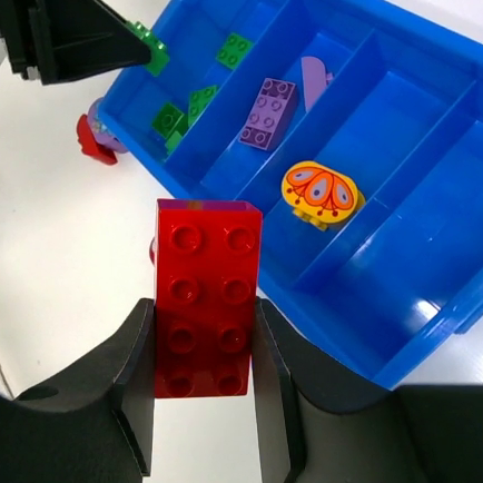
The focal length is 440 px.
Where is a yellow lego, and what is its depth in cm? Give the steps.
Location: (323, 196)
Edges: (285, 177), (353, 213)
Size in the image = sqrt((353 - 285)**2 + (213 - 177)**2) = 77 px
Physical size ~ 6.2 cm
Distance from the camera = focal length * physical size / size in the image = 440 * 6.2 / 77 = 35.4 cm
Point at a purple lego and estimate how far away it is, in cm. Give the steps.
Location: (276, 101)
Edges: (257, 147), (286, 81)
Size in the image = sqrt((286 - 257)**2 + (147 - 81)**2) = 72 px
Physical size ~ 6.3 cm
Distance from the camera = focal length * physical size / size in the image = 440 * 6.3 / 72 = 38.5 cm
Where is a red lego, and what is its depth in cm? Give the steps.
Location: (207, 239)
Edges: (204, 395), (210, 202)
Size in the image = sqrt((210 - 204)**2 + (395 - 202)**2) = 193 px
Physical size ~ 6.3 cm
Distance from the camera = focal length * physical size / size in the image = 440 * 6.3 / 193 = 14.4 cm
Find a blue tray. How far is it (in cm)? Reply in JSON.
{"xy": [442, 126], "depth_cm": 29.7}
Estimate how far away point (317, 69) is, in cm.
35.7
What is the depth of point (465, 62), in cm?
26.4
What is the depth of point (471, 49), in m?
0.256
